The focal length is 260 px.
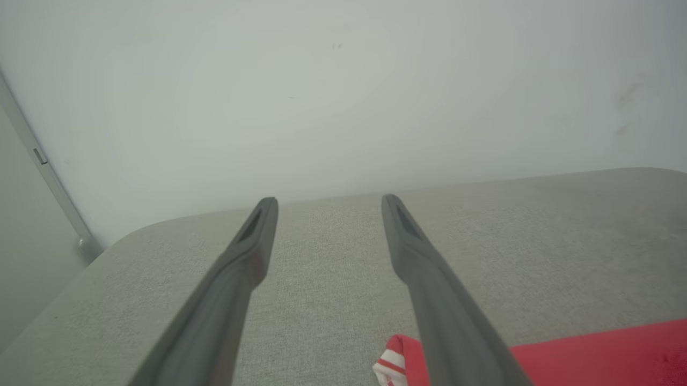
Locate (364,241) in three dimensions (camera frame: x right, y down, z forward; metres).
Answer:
(0.027, 0.075, 0.341)

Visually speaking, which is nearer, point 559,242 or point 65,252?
point 559,242

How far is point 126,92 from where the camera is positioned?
0.51m

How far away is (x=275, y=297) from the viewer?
269 millimetres

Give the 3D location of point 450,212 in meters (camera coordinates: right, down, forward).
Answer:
(0.157, 0.043, 0.390)

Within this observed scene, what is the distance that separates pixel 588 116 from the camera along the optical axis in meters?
0.64

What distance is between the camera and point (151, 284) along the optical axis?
303 millimetres

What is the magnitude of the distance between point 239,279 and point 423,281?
0.05 m

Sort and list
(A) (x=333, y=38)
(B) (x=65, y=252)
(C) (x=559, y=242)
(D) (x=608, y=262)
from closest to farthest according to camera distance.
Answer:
1. (D) (x=608, y=262)
2. (C) (x=559, y=242)
3. (A) (x=333, y=38)
4. (B) (x=65, y=252)

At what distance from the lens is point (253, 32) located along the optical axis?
0.49m

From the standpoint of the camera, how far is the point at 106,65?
48.5 centimetres

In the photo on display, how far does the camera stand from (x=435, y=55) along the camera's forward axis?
0.54m

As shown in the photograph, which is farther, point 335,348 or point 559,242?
point 559,242

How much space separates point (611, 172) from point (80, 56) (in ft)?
3.40

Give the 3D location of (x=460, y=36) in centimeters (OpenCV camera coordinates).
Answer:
(23.7, -29.9, 53.1)

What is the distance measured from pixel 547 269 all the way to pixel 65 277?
906 mm

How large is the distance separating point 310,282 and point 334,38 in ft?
1.48

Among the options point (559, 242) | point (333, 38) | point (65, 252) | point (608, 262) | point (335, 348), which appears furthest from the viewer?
point (65, 252)

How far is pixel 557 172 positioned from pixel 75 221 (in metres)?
1.24

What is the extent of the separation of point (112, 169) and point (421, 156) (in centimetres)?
71.2

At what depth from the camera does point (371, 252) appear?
0.32m

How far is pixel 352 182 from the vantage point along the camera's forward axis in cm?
64.8

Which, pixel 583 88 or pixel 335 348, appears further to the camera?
pixel 583 88
